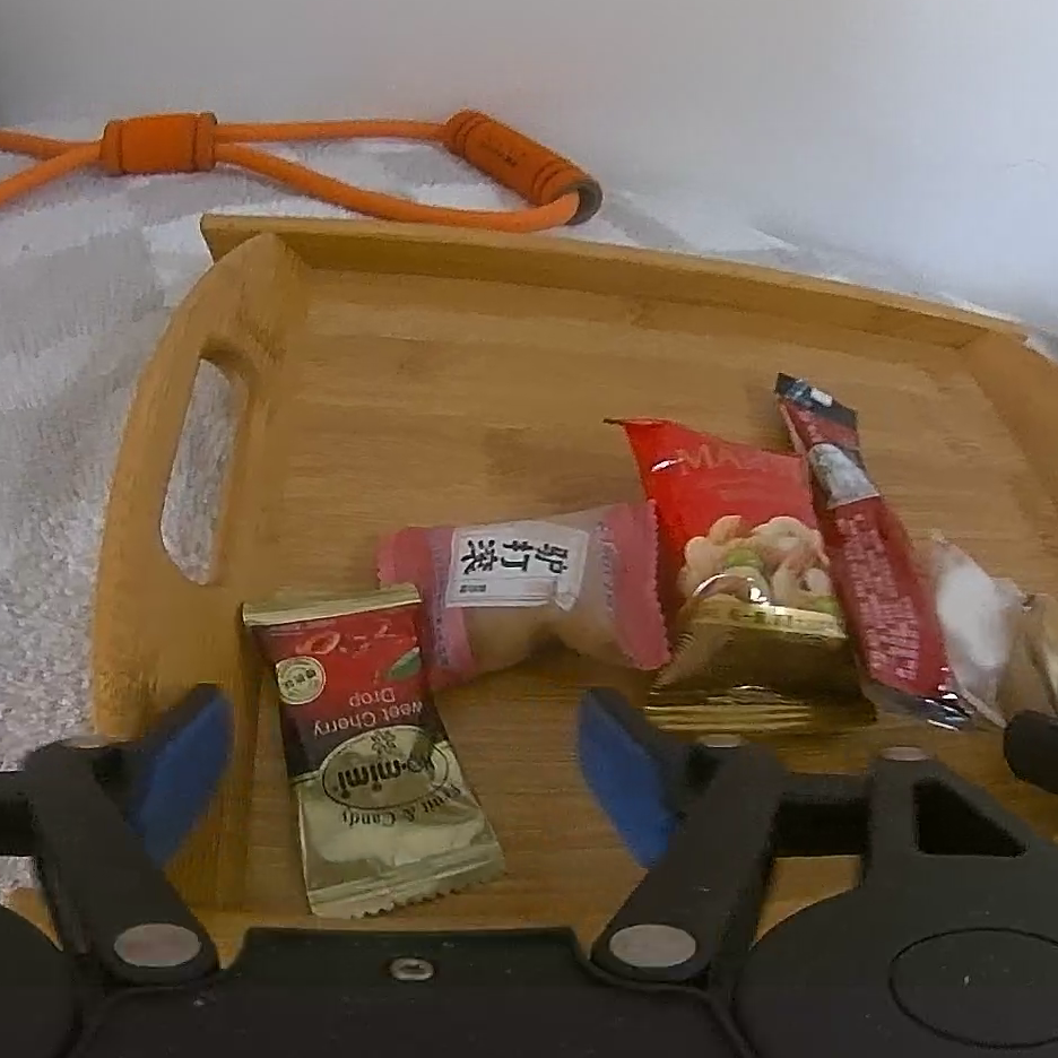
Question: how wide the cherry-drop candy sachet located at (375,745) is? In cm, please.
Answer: 3.5

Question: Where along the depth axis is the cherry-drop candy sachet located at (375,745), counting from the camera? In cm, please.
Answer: 17.1

